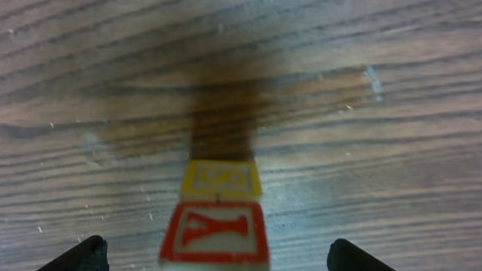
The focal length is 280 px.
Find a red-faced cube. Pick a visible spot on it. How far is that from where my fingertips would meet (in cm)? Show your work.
Where the fingertips would meet: pixel (224, 252), depth: about 9.5 cm
Red-faced cube: pixel (214, 266), depth: about 7.0 cm
Ahead = object depth - fingertip depth = 7.0 - 9.5 = -2.5 cm
Right of the fingertips: about -0.2 cm
Down from the fingertips: about -0.5 cm
Total distance = sqrt(ahead^2 + right^2 + down^2) = sqrt((-2.5)^2 + (-0.2)^2 + (-0.5)^2) = 2.6 cm
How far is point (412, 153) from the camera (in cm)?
12.3
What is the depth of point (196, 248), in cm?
7.4
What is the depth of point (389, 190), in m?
0.129
